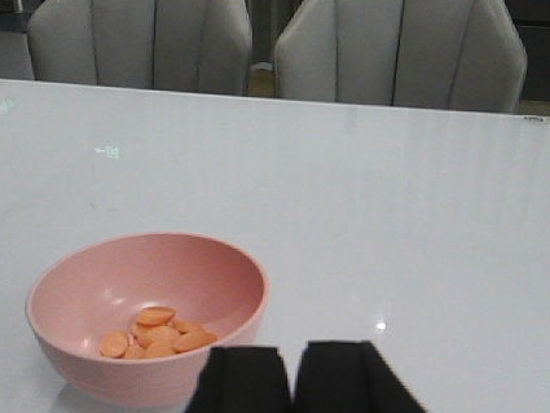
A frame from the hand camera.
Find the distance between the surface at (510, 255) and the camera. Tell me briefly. The surface at (510, 255) has a depth from the camera of 51.6 centimeters.
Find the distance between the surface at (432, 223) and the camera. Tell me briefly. The surface at (432, 223) has a depth from the camera of 56.7 centimeters.
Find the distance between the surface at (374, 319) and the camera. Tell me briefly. The surface at (374, 319) has a depth from the camera of 43.6 centimeters.
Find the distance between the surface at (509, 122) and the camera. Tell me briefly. The surface at (509, 122) has a depth from the camera of 82.0 centimeters.
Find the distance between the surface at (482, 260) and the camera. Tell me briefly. The surface at (482, 260) has a depth from the camera of 50.9 centimeters.
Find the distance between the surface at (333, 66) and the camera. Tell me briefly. The surface at (333, 66) has a depth from the camera of 123.4 centimeters.
